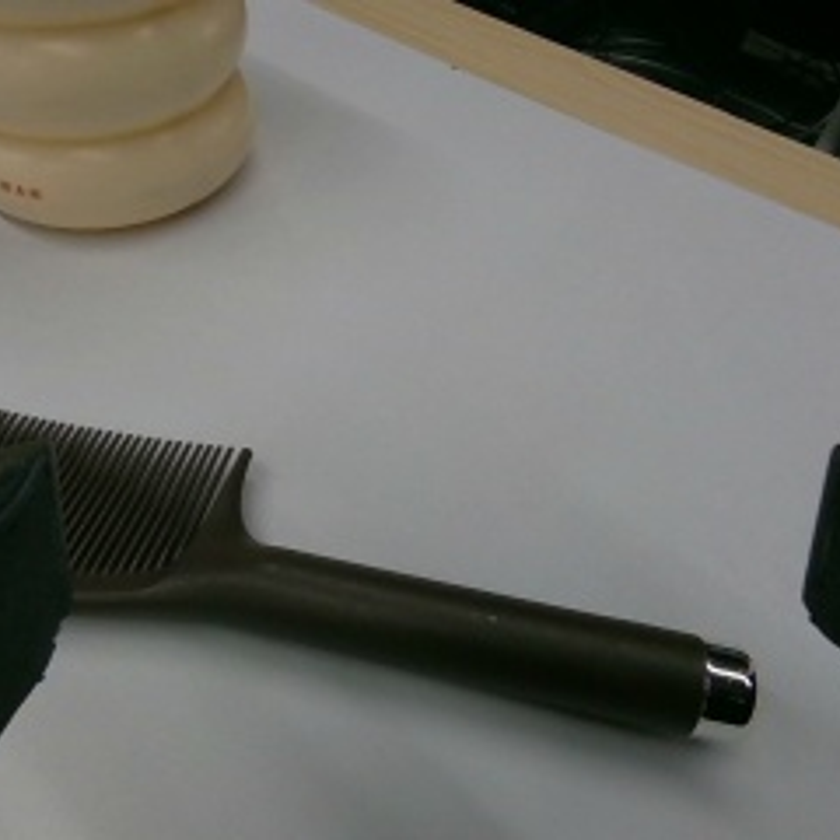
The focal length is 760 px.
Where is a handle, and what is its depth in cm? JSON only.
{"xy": [635, 673], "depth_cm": 13.9}
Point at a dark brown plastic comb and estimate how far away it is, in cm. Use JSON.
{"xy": [166, 551], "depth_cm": 16.2}
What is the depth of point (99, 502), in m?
0.173
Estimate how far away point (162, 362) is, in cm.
21.2
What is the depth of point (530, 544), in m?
0.178
